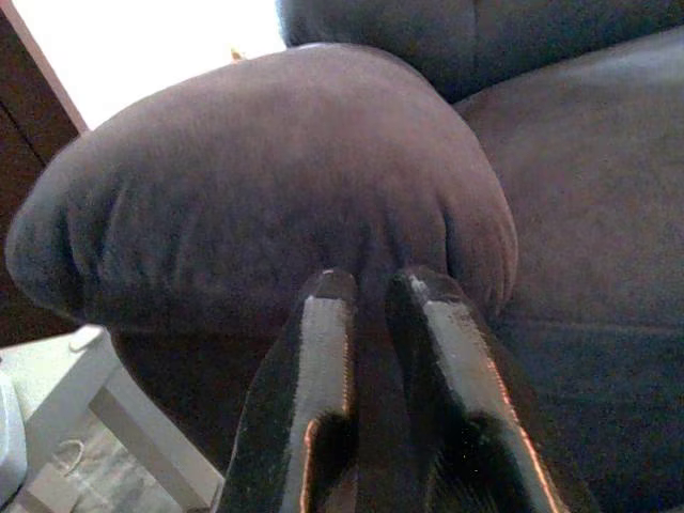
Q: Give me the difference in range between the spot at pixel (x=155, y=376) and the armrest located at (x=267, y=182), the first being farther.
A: Approximately 7.7 cm
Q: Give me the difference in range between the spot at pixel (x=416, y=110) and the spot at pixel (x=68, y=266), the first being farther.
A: Approximately 5.0 cm
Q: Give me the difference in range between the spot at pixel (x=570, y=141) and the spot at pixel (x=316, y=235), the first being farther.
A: Approximately 15.7 cm
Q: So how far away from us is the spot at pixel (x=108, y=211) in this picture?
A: Approximately 19.0 cm
